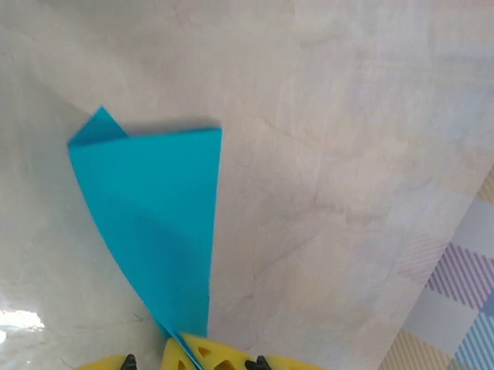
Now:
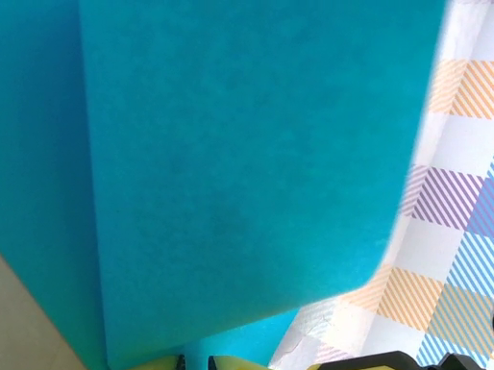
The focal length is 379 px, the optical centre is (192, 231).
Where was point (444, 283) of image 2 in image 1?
[452, 357]
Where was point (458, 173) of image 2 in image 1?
[482, 256]
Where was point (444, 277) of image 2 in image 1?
[453, 352]
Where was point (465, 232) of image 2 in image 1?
[480, 312]
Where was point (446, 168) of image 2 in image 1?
[470, 249]
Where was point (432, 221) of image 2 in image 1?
[448, 296]
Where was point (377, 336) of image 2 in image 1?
out of view
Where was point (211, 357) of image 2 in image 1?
on the gripper
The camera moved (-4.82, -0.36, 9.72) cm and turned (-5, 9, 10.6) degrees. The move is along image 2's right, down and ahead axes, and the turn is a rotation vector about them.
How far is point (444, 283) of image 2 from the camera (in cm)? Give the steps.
In image 1: (452, 357)
Lens distortion: small
Corrected for the turn = (452, 357) rotated by (5, -9, -10.6) degrees = (382, 273)
Shift in x = 382 - 444 = -62 px
Pixels from centre = 382 - 192 = 190 px
Depth = (focal length × move right - pixels from centre × move ahead) / shift = (379 × (-4.82) - 190 × 9.72) / (-62) = (-1826.78 - 1846.8) / (-62) = -3673.58 / (-62) = 59.3 cm
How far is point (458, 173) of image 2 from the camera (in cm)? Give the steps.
In image 1: (482, 256)
Lens distortion: small
Corrected for the turn = (482, 256) rotated by (5, -9, -10.6) degrees = (395, 179)
Shift in x = 395 - 458 = -63 px
Pixels from centre = 395 - 192 = 203 px
Depth = (focal length × move right - pixels from centre × move ahead) / shift = (379 × (-4.82) - 203 × 9.72) / (-63) = (-1826.78 - 1973.16) / (-63) = -3799.94 / (-63) = 60.3 cm
